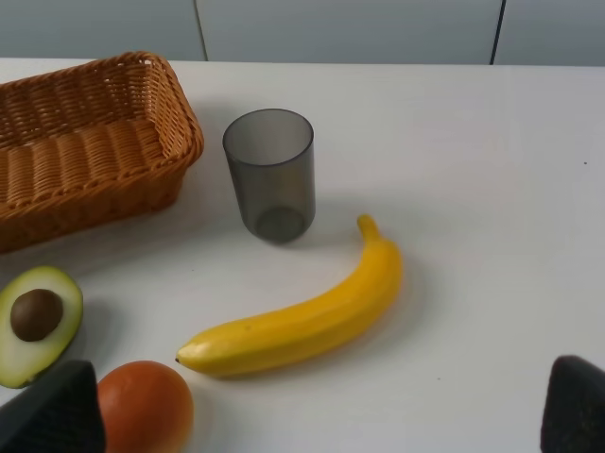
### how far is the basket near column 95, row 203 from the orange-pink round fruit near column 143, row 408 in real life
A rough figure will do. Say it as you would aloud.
One hundred ninety-three millimetres.

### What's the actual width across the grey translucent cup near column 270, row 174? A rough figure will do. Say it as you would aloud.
Sixty-four millimetres.

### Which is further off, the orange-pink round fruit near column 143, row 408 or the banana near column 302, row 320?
The banana.

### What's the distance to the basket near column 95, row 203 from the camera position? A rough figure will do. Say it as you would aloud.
Four hundred sixty-nine millimetres.

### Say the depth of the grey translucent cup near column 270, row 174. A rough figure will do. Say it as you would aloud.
Four hundred fifteen millimetres.

